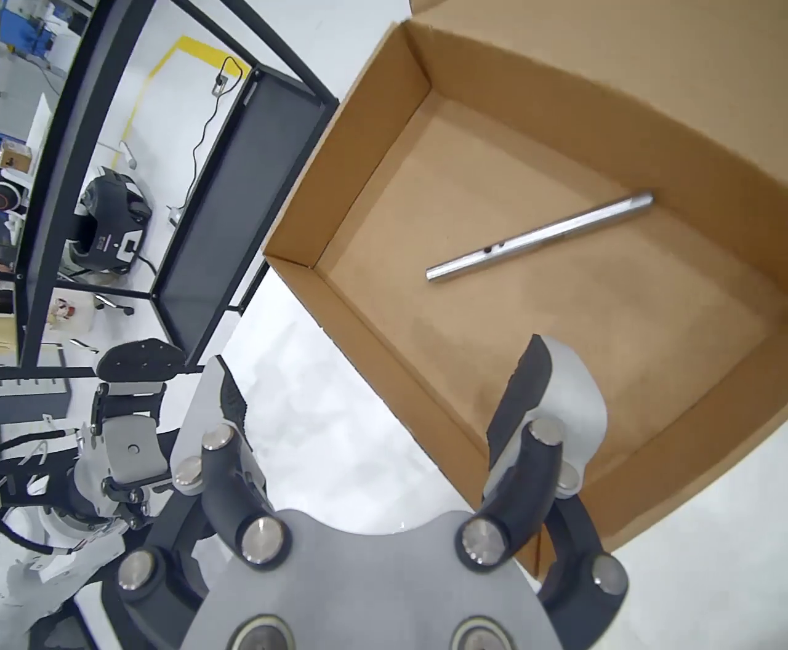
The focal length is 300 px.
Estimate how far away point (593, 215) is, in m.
0.188
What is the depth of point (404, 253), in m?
0.273
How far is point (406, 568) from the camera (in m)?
0.055
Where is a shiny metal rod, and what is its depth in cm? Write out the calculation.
Location: (539, 236)
Opposite edges: (426, 275), (653, 197)
Size in the image = sqrt((653 - 426)**2 + (275 - 197)**2) = 240 px
Actual size ~ 15.8 cm
Depth = focal length * actual size / size in the image = 300 * 15.8 / 240 = 19.8 cm
